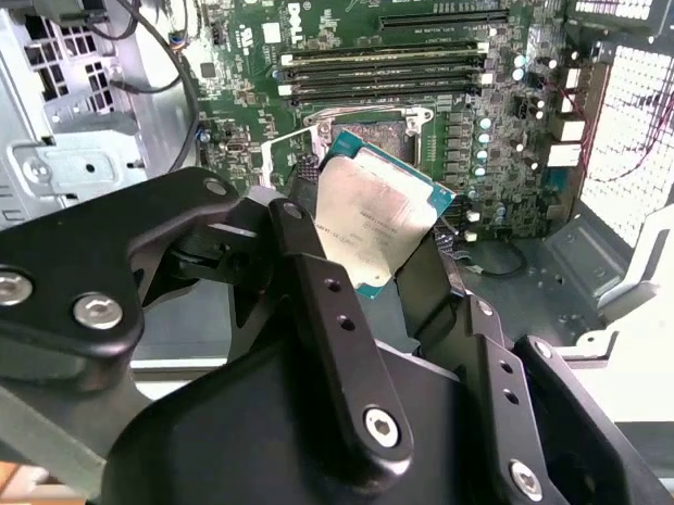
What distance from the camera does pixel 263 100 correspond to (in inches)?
13.34

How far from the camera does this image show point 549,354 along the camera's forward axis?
11.1 centimetres

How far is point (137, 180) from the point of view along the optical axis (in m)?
0.289

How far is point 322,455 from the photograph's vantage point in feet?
0.205

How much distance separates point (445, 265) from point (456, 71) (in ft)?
0.788

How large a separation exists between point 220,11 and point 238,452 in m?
0.327

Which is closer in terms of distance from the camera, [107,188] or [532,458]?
[532,458]

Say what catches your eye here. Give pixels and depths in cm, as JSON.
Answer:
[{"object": "cpu", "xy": [373, 224], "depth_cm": 14.7}, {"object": "socket", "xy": [369, 122], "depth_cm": 34.5}]

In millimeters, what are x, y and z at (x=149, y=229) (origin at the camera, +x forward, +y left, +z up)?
(83, 36, 4)

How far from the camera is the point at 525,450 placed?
0.073m

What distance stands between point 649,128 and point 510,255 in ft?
0.495

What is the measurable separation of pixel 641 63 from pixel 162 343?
1.168ft

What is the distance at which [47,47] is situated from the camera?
27.2 centimetres

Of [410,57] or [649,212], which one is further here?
[410,57]

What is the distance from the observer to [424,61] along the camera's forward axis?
319mm

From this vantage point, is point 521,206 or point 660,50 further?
point 521,206

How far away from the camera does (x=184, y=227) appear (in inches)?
3.61

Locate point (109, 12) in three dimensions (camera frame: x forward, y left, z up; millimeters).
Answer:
(315, 170, 179)
